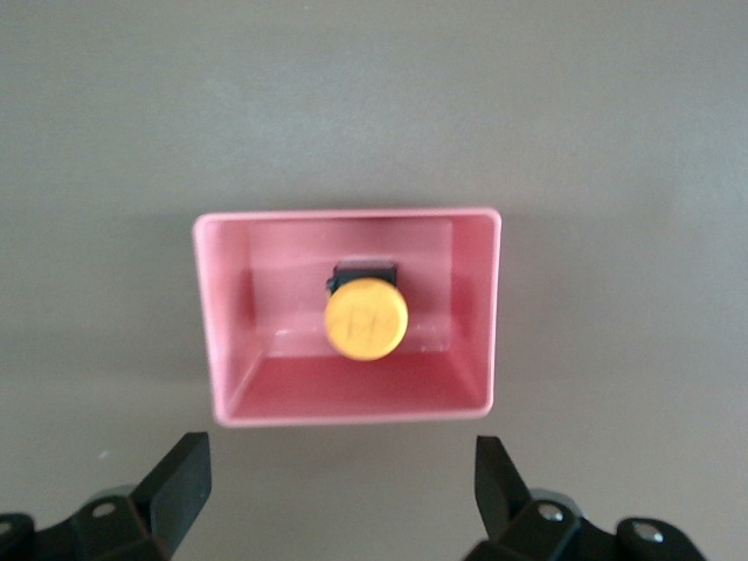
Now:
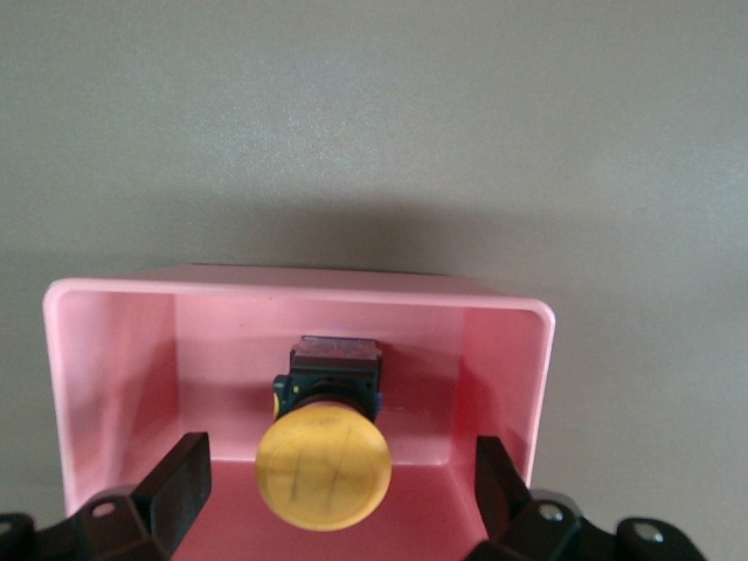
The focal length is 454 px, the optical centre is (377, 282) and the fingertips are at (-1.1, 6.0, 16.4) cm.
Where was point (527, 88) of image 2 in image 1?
[484, 74]
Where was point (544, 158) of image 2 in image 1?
[499, 122]
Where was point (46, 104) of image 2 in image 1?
[153, 110]
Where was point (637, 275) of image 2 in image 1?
[575, 201]
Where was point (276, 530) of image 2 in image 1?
[336, 386]
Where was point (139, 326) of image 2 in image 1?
[235, 255]
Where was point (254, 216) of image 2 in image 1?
[301, 178]
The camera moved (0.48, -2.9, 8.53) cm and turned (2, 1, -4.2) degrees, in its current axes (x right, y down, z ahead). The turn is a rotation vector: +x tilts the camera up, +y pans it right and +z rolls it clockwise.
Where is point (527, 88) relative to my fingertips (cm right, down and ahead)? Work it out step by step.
In image 1: (484, 74)
Lens distortion: small
With the camera's turn undone = (484, 74) rotated by (-2, -1, 4.2) degrees = (488, 102)
Shift in x = 488 − 527 = -39 px
Pixels from centre = 488 − 377 = 111 px
Depth = (focal length × move right − pixels from centre × move ahead) / shift = (454 × 0.48 − 111 × 8.53) / (-39) = (217.92 − 946.83) / (-39) = -728.91 / (-39) = 18.7 cm
Right of the camera ≈ 6.3 cm
Down from the camera ≈ -8.1 cm
Offset = (right, down, depth) − fingertips = (6.3, -8.1, 18.7) − (-1.1, 6.0, 16.4) = (7.4, -14.1, 2.3) cm
Between the fingers? no
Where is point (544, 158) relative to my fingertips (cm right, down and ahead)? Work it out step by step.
In image 1: (499, 122)
Lens distortion: small
With the camera's turn undone = (499, 122) rotated by (-2, -1, 4.2) degrees = (500, 149)
Shift in x = 500 − 544 = -44 px
Pixels from centre = 500 − 377 = 123 px
Depth = (focal length × move right − pixels from centre × move ahead) / shift = (454 × 0.48 − 123 × 8.53) / (-44) = (217.92 − 1049.19) / (-44) = -831.27 / (-44) = 18.9 cm
Right of the camera = (x − centre x) × depth / focal length = (544 − 377) × 18.9 / 454 = 7.0 cm
Down from the camera = (y − centre y) × depth / focal length = (158 − 282) × 18.9 / 454 = -5.2 cm
Offset = (right, down, depth) − fingertips = (7.0, -5.2, 18.9) − (-1.1, 6.0, 16.4) = (8.1, -11.2, 2.5) cm
Between the fingers? no
